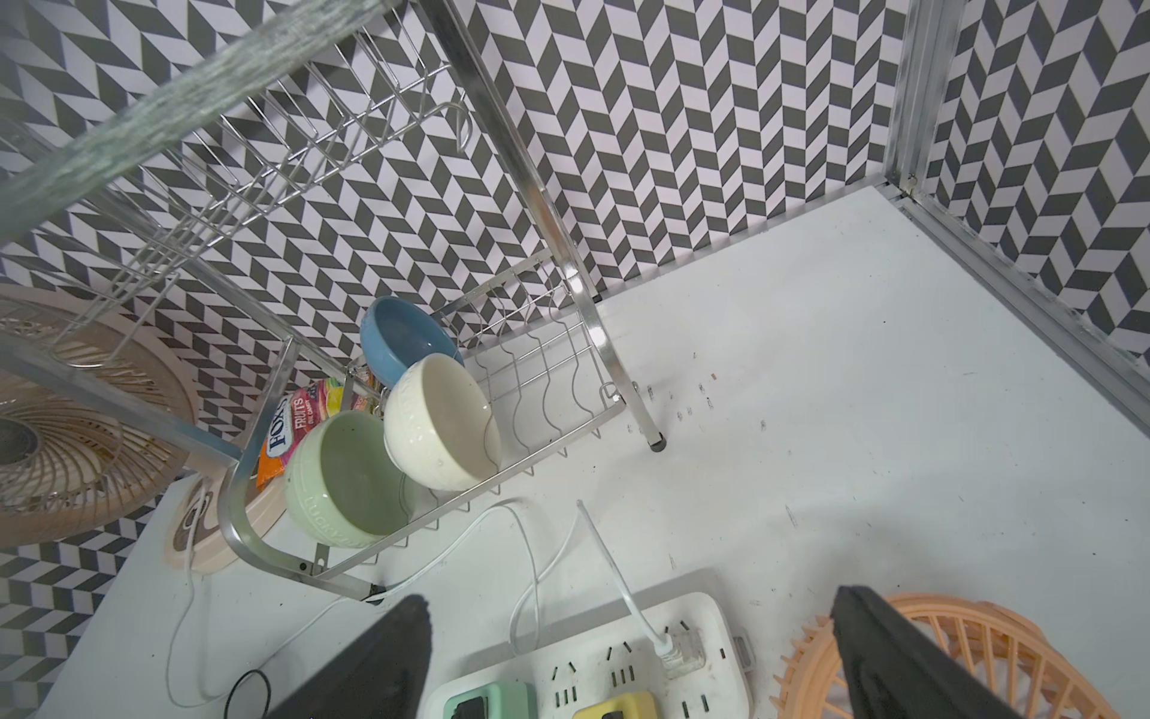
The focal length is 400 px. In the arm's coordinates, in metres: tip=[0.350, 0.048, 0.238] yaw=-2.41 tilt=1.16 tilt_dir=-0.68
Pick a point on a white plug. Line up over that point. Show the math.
White plug: pixel (676, 648)
Spot straight below the gripper: (718, 673)
Offset right in the picture ≈ -0.022 m
Offset up in the picture ≈ 0.012 m
Picture right, in the arm's axes = (cos(yaw), sin(yaw)) = (cos(-2.41), sin(-2.41)) = (-0.744, -0.668)
Picture up, in the arm's axes = (-sin(yaw), cos(yaw)) = (0.668, -0.744)
Move = offset right · picture right + offset up · picture up = -0.022 · (-0.744, -0.668) + 0.012 · (0.668, -0.744) = (0.024, 0.006) m
New position = tip + move = (0.350, 0.048) + (0.024, 0.006) = (0.374, 0.054) m
Length of the move = √(0.024² + 0.006²) = 0.025 m
Lined up before the move (within 0.02 m)? 0.025 ≥ 0.02, so no
